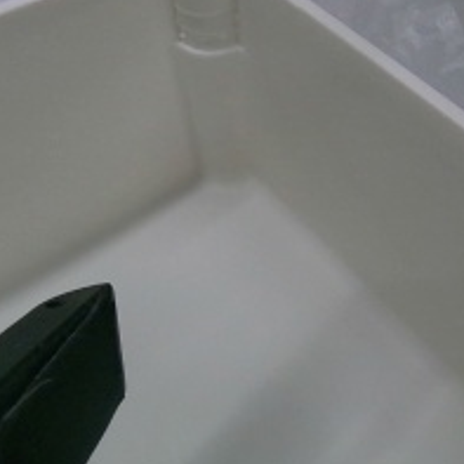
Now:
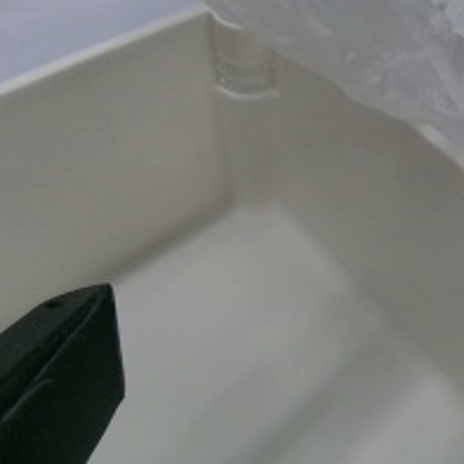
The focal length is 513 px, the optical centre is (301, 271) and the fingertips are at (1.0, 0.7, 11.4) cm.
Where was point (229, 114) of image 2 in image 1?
[192, 73]
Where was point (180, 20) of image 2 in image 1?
out of view
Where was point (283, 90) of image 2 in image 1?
[249, 46]
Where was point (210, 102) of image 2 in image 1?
[171, 60]
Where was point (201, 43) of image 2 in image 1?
out of view
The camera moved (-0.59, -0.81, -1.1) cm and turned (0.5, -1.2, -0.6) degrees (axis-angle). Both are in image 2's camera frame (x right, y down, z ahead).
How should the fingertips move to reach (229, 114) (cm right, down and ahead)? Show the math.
In image 1: (192, 73)
Lens distortion: small
Without the rotation = (192, 73) rotated by (-0.5, 1.2, 0.6) degrees = (206, 78)
Parallax in y = 78 − 114 = -36 px
Pixels from centre = 78 − 271 = -193 px
Depth = (focal length × move down − pixels from centre × move ahead) / parallax = (513 × (-0.81) − (-193) × (-1.1)) / (-36) = (-415.53 − 212.3) / (-36) = -627.83 / (-36) = 17.4 cm
Right of the camera = (x − centre x) × depth / focal length = (229 − 301) × 17.4 / 513 = -2.4 cm
Down from the camera = (y − centre y) × depth / focal length = (114 − 271) × 17.4 / 513 = -5.3 cm
From the fingertips = (right, down, depth) − fingertips = (-2.4, -5.3, 17.4) − (1.0, 0.7, 11.4) = (-3.4, -6.0, 6.0) cm
Between the fingers? no
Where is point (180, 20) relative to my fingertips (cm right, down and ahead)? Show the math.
In image 1: out of view, so can't triangulate
Estimated depth ≈ 14.8 cm
Right of the camera = (x − centre x) × depth / focal length = (180 − 301) × 14.8 / 513 = -3.5 cm
Down from the camera = (y − centre y) × depth / focal length = (20 − 271) × 14.8 / 513 = -7.2 cm
From the fingertips = (right, down, depth) − fingertips = (-3.5, -7.2, 14.8) − (1.0, 0.7, 11.4) = (-4.5, -7.9, 3.4) cm
Between the fingers? no
